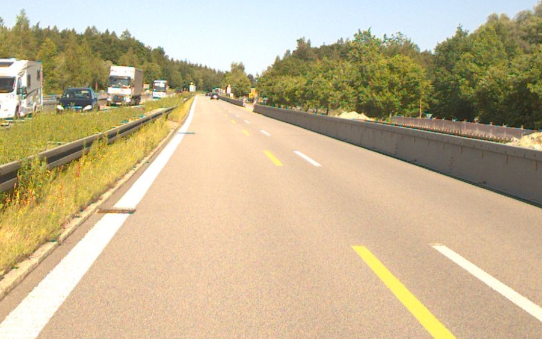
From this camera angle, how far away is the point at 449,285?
8.16 meters

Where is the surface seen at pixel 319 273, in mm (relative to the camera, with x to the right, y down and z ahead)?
(434, 882, 8767)

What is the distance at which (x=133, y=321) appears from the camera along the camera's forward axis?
6774 mm

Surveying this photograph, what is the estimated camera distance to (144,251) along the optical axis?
388 inches

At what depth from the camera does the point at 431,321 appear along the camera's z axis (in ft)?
22.6

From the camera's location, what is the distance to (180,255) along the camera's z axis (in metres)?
9.54

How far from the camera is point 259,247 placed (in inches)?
402

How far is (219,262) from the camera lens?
9.17m

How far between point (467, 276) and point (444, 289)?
2.38 ft

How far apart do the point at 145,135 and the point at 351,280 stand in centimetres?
1957

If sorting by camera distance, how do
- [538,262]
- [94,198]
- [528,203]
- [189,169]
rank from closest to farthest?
[538,262], [94,198], [528,203], [189,169]

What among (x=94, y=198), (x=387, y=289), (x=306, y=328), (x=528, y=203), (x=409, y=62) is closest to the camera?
(x=306, y=328)

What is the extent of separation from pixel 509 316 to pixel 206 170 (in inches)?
531

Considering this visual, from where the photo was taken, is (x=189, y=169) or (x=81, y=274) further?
(x=189, y=169)

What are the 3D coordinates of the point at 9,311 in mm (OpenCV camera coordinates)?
(-1862, 960, 6967)

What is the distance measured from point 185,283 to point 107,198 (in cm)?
648

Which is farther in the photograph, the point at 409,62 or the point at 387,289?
the point at 409,62

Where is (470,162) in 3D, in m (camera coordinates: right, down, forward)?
(3.88, -0.14, 19.09)

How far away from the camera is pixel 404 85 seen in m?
67.8

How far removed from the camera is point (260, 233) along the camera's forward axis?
36.4 feet

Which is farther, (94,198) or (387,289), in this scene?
(94,198)

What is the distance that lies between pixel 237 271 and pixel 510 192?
860cm

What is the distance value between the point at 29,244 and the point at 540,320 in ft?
15.1
